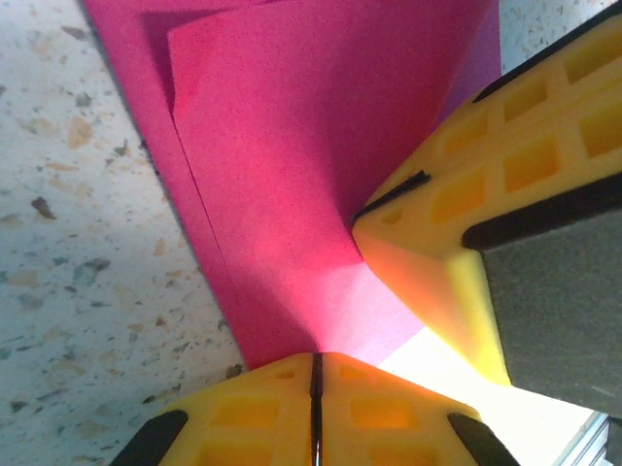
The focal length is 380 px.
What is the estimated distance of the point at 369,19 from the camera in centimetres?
7.7

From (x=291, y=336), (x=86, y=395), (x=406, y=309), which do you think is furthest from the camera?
(x=406, y=309)

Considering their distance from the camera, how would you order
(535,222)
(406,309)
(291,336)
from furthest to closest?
(406,309), (291,336), (535,222)

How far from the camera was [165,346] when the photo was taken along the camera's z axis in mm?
72

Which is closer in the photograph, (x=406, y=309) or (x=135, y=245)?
(x=135, y=245)

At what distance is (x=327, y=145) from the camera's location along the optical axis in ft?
0.259

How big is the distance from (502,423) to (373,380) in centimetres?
12.6

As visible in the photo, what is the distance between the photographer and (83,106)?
5.5 cm

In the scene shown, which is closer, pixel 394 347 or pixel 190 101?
pixel 190 101

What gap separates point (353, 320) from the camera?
0.096 m

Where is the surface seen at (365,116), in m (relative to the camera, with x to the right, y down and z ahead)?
(0.012, -0.025, 0.083)

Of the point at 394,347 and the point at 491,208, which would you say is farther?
the point at 394,347

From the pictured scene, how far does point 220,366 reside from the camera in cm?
7.9

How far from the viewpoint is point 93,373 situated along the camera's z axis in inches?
2.59

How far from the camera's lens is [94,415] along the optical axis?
0.068m

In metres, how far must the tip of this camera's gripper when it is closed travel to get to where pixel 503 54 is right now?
0.098

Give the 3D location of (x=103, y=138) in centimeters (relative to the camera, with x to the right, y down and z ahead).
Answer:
(-3.2, -1.4, 5.8)

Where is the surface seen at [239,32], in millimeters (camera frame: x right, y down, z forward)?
(-12, -34, 64)

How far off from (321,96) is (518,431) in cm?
18.2

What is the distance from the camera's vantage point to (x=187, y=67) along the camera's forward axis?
0.061m

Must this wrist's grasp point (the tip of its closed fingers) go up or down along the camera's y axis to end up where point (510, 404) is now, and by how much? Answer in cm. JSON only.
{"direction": "down", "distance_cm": 4.0}

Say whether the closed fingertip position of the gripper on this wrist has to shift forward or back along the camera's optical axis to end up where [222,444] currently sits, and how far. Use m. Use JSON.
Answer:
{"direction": "back", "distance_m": 0.037}

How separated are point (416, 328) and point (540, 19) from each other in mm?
96

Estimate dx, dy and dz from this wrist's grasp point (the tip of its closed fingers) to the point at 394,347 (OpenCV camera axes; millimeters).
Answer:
(22, -2, 15)

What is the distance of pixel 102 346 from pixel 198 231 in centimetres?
2.6

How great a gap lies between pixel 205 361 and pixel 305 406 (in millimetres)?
24

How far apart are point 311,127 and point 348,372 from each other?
0.166 ft
